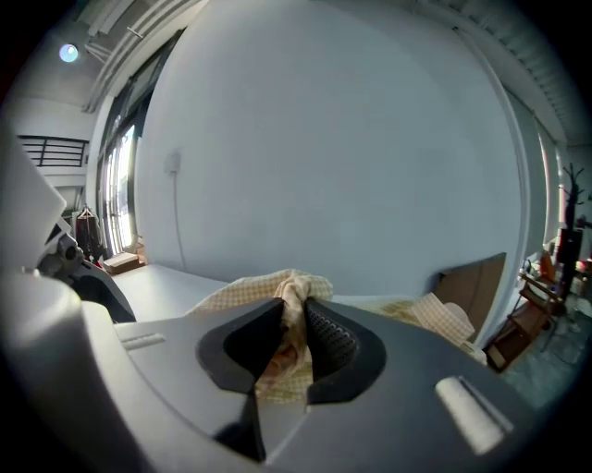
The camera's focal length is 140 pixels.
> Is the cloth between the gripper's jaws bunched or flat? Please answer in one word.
Bunched
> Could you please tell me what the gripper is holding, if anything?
The gripper is holding a yellow and white checkered cloth.
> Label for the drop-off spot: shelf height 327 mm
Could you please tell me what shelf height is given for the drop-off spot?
The shelf height given for the drop-off spot is 327 mm.
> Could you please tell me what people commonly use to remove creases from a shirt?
A clothes iron
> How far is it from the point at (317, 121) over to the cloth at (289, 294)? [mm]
485 mm
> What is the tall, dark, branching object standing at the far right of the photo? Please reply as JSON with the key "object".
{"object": "coat rack"}
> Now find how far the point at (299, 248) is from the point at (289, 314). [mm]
346 mm
